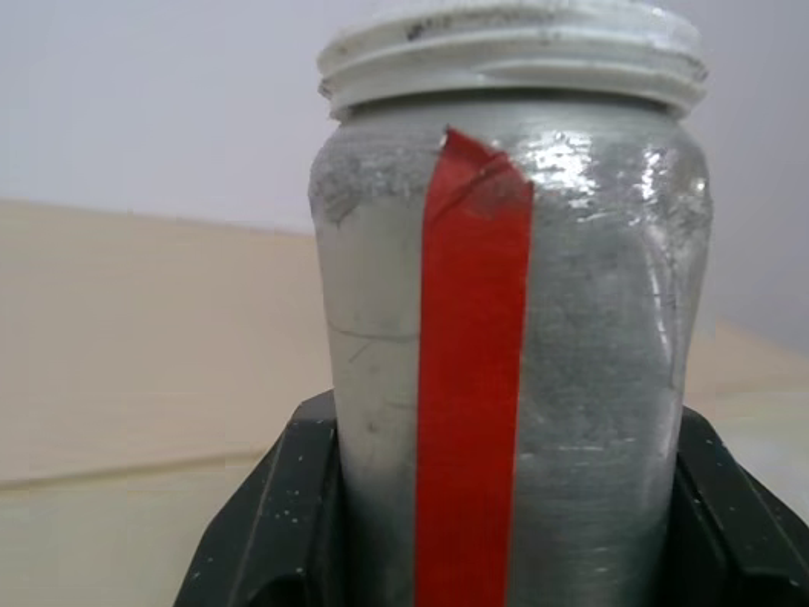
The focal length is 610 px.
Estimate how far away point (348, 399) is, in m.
0.07
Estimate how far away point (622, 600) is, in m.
0.06
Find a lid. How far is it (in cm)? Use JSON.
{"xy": [621, 46], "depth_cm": 5.6}
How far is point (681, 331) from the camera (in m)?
0.06
